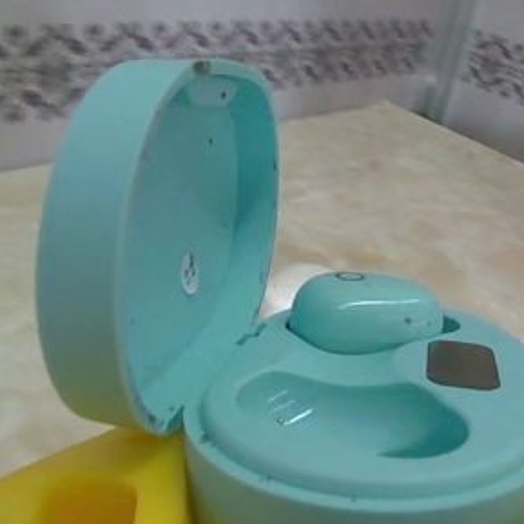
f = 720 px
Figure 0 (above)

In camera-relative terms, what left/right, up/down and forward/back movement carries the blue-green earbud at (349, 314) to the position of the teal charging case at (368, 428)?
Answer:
Right: 0.2 cm; down: 1.0 cm; back: 1.4 cm.
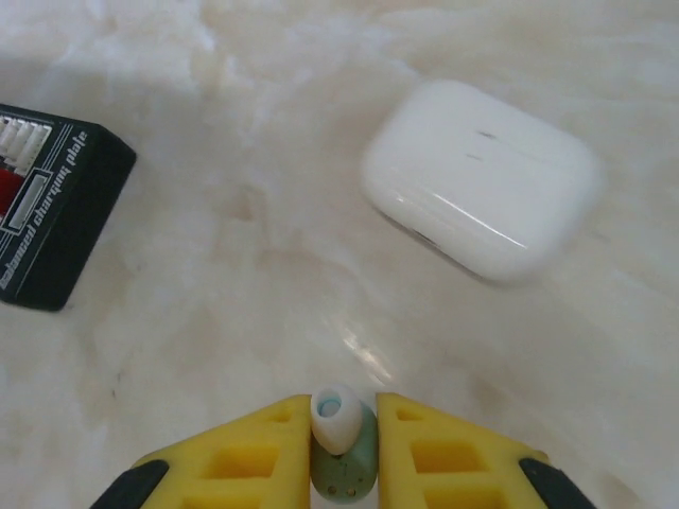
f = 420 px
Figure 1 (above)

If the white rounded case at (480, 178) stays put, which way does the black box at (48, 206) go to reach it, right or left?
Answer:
Right.
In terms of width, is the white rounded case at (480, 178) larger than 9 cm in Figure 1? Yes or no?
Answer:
No.
